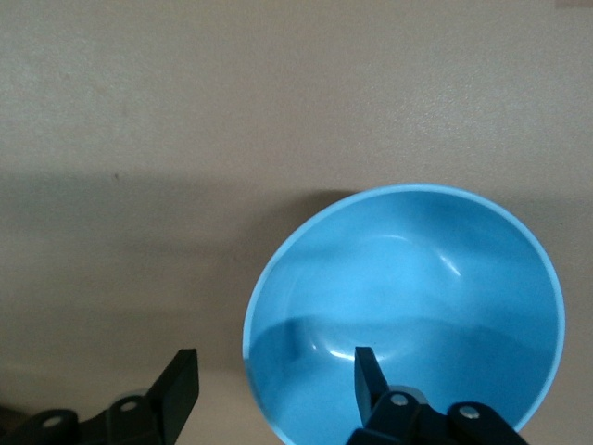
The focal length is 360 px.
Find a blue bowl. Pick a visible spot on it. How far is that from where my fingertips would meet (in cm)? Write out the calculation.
Where the fingertips would meet: pixel (276, 362), depth ≈ 16.4 cm
Blue bowl: pixel (404, 316), depth ≈ 19.8 cm
Forward = object depth - fingertip depth = 19.8 - 16.4 = 3.4 cm
Right of the fingertips ≈ 6.8 cm
Down from the fingertips ≈ -1.3 cm
Total distance = √(forward² + right² + down²) = √(3.4² + 6.8² + (-1.3)²) = 7.7 cm
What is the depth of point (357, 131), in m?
0.186
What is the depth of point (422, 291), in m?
0.195
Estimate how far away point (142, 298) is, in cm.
19.8
